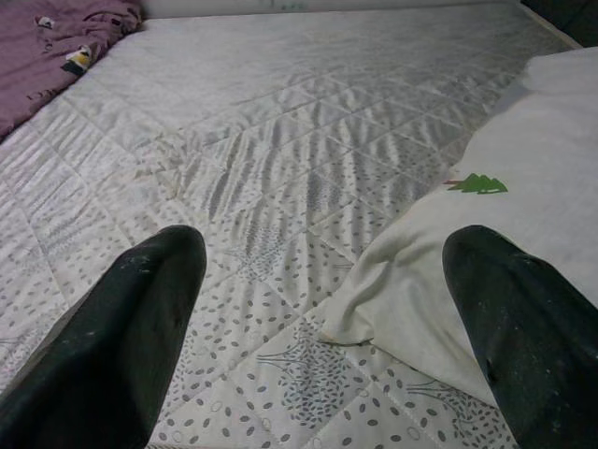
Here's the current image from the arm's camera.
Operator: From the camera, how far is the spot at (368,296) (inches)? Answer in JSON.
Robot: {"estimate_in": 15.3}
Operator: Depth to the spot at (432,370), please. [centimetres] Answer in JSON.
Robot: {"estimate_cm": 35.5}
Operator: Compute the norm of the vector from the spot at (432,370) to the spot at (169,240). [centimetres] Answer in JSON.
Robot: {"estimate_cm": 33.7}
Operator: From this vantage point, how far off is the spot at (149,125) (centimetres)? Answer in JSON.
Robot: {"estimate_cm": 75.8}
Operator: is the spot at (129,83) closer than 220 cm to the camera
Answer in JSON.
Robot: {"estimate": true}
